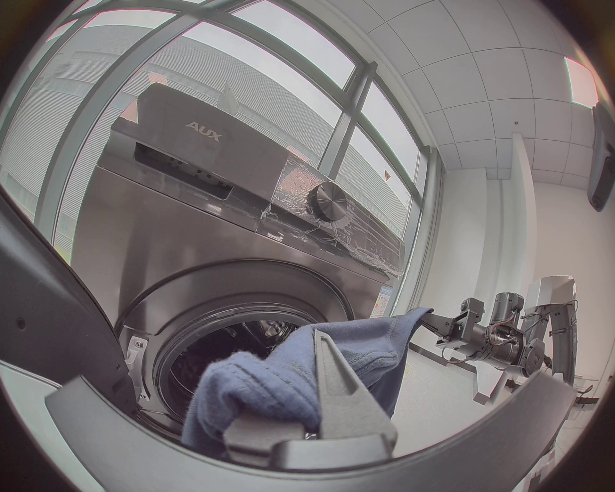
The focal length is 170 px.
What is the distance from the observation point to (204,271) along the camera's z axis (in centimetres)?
17.6

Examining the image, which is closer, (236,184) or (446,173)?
(236,184)

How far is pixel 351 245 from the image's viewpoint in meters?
0.275

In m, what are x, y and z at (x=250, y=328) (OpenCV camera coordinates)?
(-0.191, 0.285, 0.516)

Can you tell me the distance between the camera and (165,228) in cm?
14.4

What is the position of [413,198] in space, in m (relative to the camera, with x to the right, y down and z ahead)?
(1.455, -0.638, 1.974)

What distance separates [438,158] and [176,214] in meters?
3.035

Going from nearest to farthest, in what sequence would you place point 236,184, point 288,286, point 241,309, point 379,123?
point 236,184 < point 241,309 < point 288,286 < point 379,123

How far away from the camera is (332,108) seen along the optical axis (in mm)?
1131

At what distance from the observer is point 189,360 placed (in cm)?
36.7

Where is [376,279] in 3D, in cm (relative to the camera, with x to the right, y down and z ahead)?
(15.4, 7.7, 34.6)

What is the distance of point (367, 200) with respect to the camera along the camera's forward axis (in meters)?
1.483

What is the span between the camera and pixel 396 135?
5.280ft

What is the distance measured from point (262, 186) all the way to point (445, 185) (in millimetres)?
3106

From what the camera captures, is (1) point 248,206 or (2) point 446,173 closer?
(1) point 248,206

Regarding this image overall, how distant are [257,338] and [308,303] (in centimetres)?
39.5

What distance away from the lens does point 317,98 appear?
103.7 centimetres

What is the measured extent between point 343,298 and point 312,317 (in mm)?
69

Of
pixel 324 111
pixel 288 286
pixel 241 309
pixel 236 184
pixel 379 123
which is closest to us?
pixel 236 184

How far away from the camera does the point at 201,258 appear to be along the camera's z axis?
170mm

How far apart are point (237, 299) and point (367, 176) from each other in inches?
61.13

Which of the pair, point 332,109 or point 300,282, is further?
point 332,109

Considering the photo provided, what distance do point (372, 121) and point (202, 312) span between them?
1.936m
